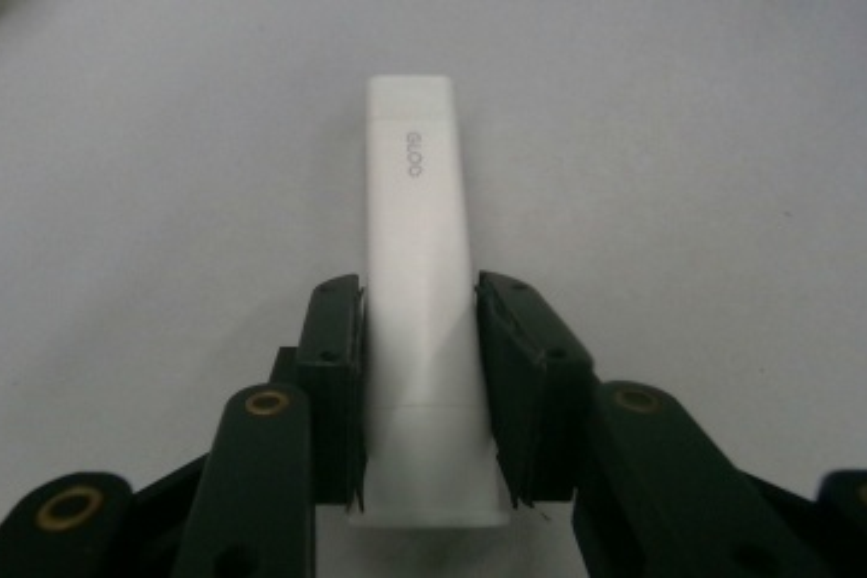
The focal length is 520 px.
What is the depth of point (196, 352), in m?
0.115
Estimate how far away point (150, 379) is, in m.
0.113
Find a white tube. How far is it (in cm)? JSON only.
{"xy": [432, 470], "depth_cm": 7.4}
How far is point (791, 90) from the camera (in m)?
0.128
